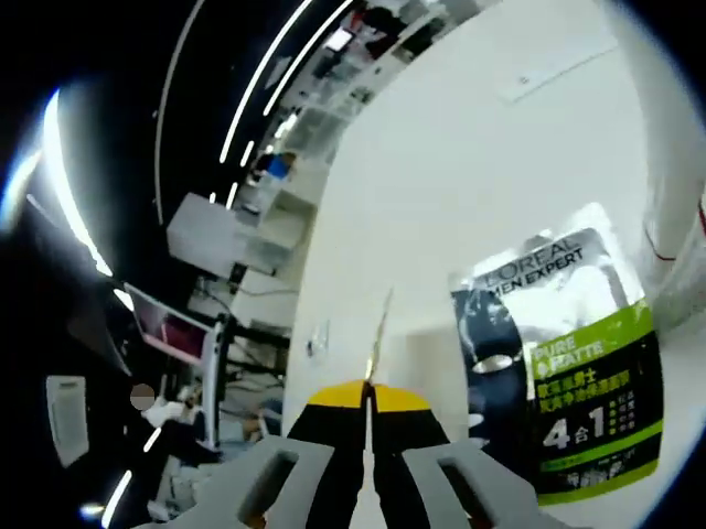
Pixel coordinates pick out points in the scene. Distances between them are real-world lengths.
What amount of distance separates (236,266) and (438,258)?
417.1 cm

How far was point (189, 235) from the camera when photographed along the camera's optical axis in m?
3.177

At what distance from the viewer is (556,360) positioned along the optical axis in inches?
3.31

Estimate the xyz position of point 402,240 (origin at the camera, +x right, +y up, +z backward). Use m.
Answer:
(0.035, 0.035, -0.236)

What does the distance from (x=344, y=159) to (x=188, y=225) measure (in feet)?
13.613

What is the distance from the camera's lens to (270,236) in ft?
10.421

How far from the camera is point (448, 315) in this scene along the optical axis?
159 mm

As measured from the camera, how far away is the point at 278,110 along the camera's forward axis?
385.2 centimetres

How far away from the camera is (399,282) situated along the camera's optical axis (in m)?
0.216

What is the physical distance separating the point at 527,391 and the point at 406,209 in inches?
8.27

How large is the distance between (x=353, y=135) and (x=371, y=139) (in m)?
0.193

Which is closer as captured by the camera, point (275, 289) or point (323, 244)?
point (323, 244)

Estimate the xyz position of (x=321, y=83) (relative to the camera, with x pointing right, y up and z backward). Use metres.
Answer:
(-0.950, 3.937, -3.520)

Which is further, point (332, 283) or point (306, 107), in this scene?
point (306, 107)

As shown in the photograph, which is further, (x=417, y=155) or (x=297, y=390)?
(x=297, y=390)

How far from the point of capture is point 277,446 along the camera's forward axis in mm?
51

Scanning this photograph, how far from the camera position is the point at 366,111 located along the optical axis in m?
0.610
